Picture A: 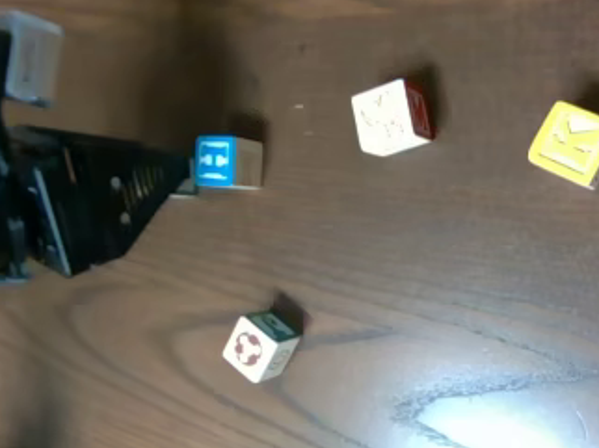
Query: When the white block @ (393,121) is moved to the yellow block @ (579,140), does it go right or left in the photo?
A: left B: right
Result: B: right
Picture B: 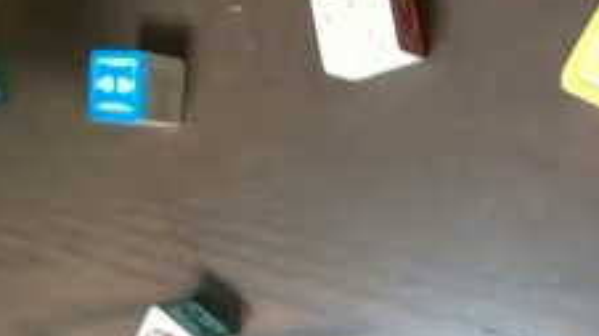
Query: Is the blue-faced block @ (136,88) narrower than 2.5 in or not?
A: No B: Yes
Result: B: Yes
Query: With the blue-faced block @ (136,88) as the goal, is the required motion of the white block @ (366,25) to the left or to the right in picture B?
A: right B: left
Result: B: left
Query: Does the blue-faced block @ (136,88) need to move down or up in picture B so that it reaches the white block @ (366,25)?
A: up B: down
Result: A: up
